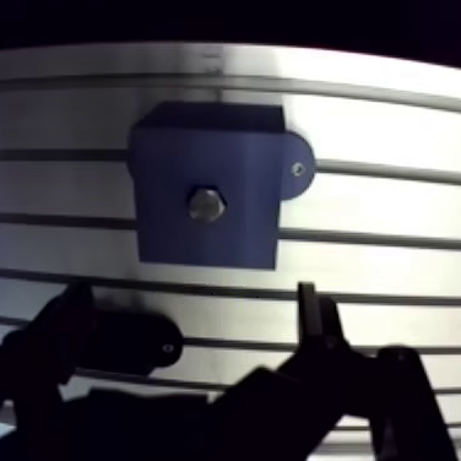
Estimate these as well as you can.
From this photo, how wide is the bolt at pixel (206, 204)?
=> 0.7 in.
distance camera the bolt at pixel (206, 204)
=> 8.9 in.
